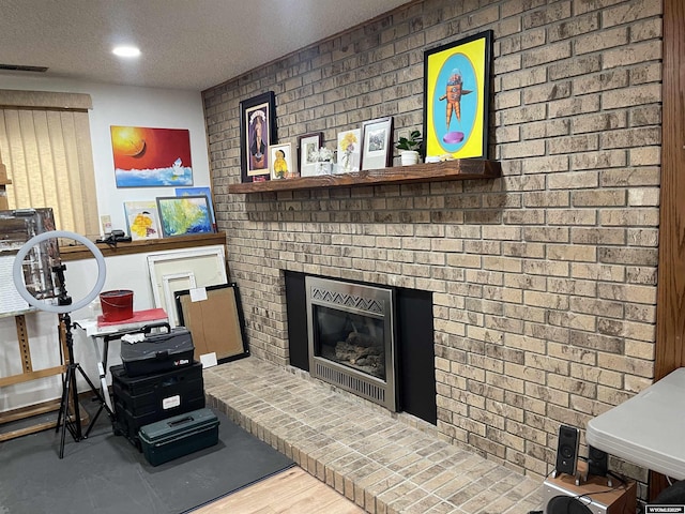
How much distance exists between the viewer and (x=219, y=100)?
4.24m

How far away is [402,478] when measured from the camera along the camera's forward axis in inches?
93.9

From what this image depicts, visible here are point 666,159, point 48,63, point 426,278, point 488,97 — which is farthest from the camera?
point 48,63

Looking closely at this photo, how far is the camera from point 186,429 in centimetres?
292

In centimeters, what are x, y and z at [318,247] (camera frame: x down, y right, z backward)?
(-6, -16, -346)

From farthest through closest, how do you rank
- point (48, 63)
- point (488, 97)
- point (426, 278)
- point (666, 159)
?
point (48, 63)
point (426, 278)
point (488, 97)
point (666, 159)

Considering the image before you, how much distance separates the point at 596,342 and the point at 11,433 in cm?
346

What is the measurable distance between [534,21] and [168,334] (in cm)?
264

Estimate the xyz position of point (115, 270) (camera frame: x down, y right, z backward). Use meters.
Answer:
(0.11, -1.79, -4.01)

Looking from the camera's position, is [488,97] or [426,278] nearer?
[488,97]

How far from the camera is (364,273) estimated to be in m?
3.12

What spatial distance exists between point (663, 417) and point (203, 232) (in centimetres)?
369

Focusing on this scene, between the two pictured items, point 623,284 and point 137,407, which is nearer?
point 623,284

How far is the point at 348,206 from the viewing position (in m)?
3.16

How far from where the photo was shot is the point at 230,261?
176 inches

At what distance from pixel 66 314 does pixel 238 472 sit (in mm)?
1521

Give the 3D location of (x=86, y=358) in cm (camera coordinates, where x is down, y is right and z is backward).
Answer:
(78, -197, -392)

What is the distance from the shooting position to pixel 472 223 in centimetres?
244

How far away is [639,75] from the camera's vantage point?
5.93ft

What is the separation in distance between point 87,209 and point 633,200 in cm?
366

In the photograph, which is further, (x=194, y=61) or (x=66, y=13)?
(x=194, y=61)

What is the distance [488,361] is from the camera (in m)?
2.46

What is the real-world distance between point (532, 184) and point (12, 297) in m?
3.11
